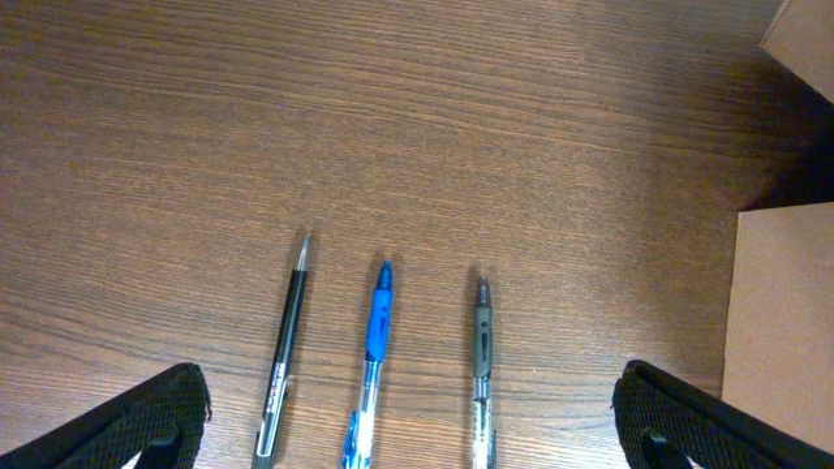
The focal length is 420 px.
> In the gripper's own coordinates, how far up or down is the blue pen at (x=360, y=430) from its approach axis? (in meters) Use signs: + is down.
0.135
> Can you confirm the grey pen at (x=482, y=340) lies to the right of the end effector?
yes
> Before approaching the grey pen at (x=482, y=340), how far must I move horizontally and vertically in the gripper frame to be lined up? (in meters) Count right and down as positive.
(0.038, 0.090)
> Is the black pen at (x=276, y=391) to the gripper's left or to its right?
left
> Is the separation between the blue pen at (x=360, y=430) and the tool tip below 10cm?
no
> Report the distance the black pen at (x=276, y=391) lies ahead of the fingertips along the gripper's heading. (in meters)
0.107
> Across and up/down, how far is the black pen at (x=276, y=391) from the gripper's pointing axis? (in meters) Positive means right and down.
(-0.081, 0.114)
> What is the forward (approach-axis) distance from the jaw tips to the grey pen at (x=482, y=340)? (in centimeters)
12.2
